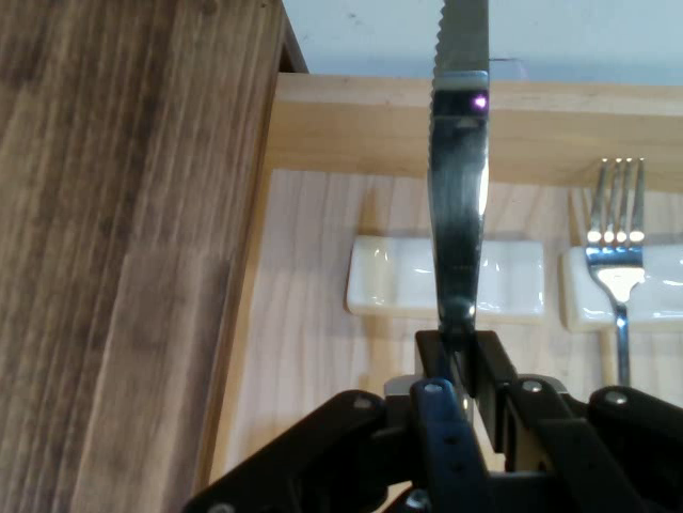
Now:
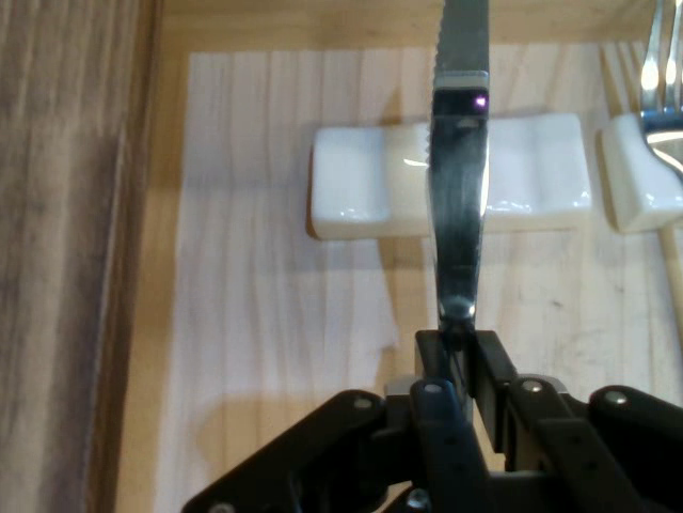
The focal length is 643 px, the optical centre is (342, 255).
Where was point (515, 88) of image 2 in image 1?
[504, 215]
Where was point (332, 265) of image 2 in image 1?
[359, 334]
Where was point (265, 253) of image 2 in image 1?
[312, 319]
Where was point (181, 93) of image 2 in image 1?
[264, 197]
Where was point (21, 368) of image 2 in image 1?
[165, 395]
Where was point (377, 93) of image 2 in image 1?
[403, 209]
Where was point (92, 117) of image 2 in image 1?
[216, 247]
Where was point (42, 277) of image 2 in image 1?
[180, 342]
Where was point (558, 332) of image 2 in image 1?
hidden
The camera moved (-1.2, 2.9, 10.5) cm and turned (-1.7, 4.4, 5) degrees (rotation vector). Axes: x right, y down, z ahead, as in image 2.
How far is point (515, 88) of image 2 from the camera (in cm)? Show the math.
Same point in image 1: (504, 215)
Lens distortion: small
Without the rotation = (504, 215) rotated by (1.7, -4.4, -5) degrees = (448, 185)
Parallax in y = 185 − 88 = 97 px
Pixels from centre = 185 − 255 = -70 px
Depth = (focal length × move down − pixels from centre × move ahead) ÷ parallax = (643 × 2.9 − (-70) × 10.5) ÷ 97 = (1864.7 − (-735)) ÷ 97 = 2599.7 ÷ 97 = 26.8 cm
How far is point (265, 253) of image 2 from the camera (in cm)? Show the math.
Same point in image 1: (312, 319)
Lens distortion: small
Without the rotation = (312, 319) rotated by (1.7, -4.4, -5) degrees = (267, 305)
Parallax in y = 305 − 253 = 52 px
Pixels from centre = 305 − 255 = 50 px
Depth = (focal length × move down − pixels from centre × move ahead) ÷ parallax = (643 × 2.9 − 50 × 10.5) ÷ 52 = (1864.7 − 525) ÷ 52 = 1339.7 ÷ 52 = 25.8 cm
